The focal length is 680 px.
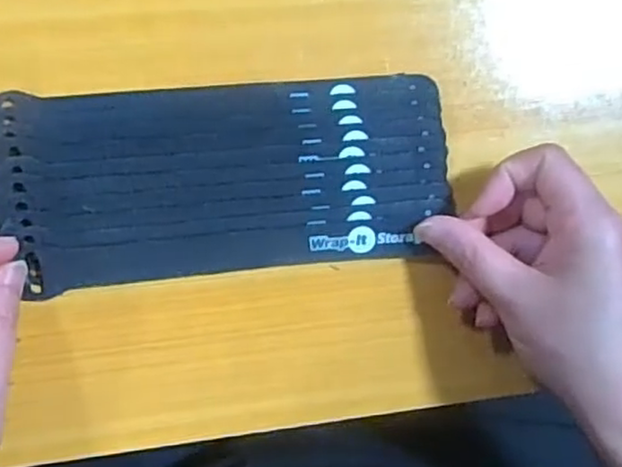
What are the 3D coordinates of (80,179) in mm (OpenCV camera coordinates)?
(-101, -24, 293)

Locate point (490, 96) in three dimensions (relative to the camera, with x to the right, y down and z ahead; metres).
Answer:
(0.086, -0.065, 0.326)

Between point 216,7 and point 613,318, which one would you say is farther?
point 216,7

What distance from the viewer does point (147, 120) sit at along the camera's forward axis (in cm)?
30.4

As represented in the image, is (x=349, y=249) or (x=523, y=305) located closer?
(x=523, y=305)

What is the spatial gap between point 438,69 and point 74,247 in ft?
0.606

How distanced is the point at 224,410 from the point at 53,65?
0.177 m

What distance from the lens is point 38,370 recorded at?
0.980 ft

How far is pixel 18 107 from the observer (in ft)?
0.957

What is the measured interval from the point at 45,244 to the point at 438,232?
0.564ft

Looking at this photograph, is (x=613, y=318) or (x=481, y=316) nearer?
(x=613, y=318)

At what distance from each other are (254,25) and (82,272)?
0.444ft

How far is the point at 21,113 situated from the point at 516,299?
226mm

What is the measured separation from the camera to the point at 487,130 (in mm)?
327

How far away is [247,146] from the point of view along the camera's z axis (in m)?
0.307

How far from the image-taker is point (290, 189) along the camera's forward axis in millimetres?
308

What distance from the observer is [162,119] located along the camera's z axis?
305 millimetres

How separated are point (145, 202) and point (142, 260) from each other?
0.026 m

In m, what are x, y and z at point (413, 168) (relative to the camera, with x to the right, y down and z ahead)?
(0.047, -0.030, 0.315)

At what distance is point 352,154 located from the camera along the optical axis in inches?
12.22

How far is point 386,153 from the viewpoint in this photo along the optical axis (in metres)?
0.313
